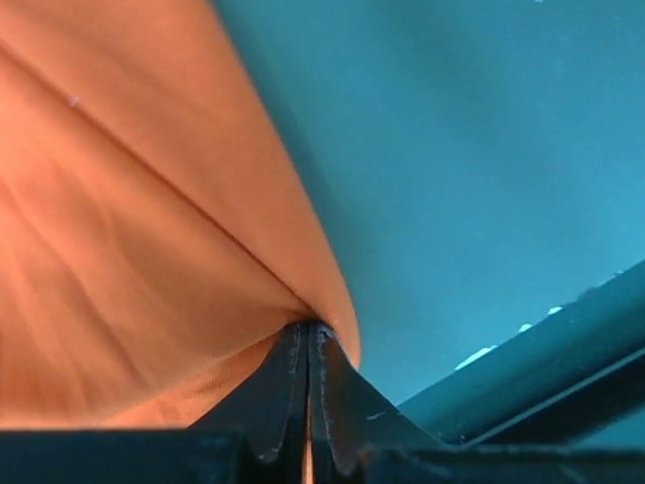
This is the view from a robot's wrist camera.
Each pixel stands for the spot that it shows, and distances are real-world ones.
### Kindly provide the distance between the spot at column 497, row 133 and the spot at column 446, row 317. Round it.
around 0.05 metres

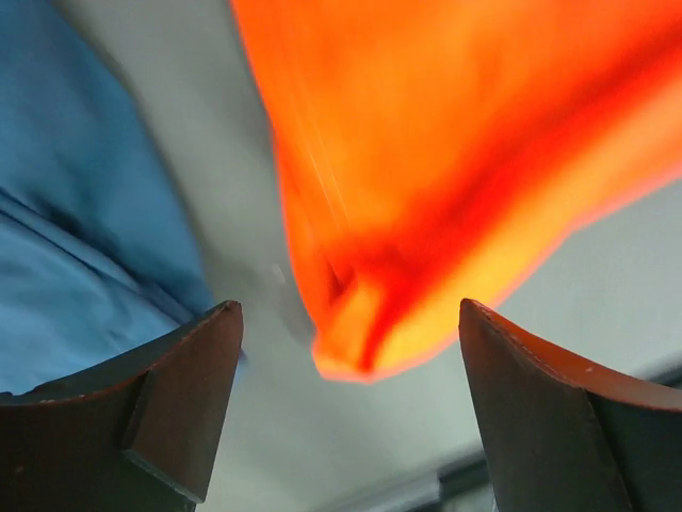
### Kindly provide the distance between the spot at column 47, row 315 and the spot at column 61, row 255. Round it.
around 0.04 metres

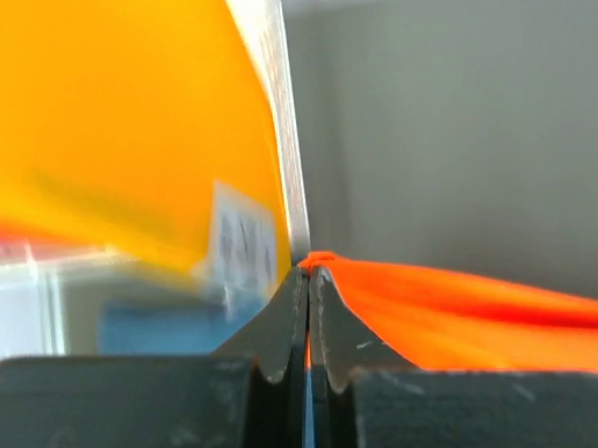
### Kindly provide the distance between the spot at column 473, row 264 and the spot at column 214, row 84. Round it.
around 0.29 metres

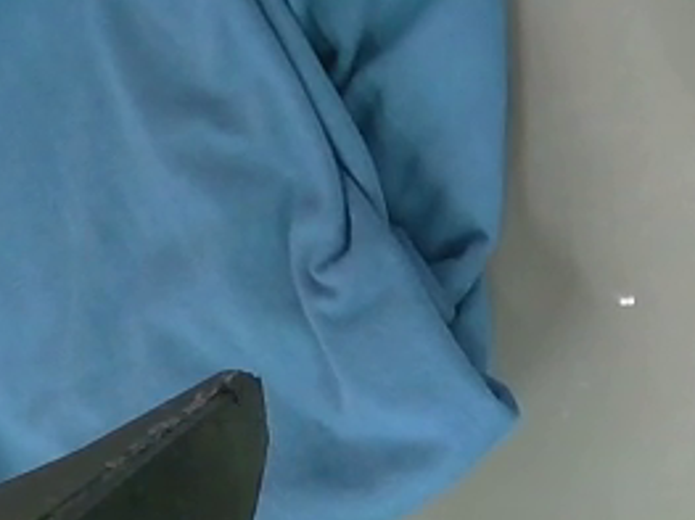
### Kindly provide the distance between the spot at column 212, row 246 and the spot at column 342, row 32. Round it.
around 0.06 metres

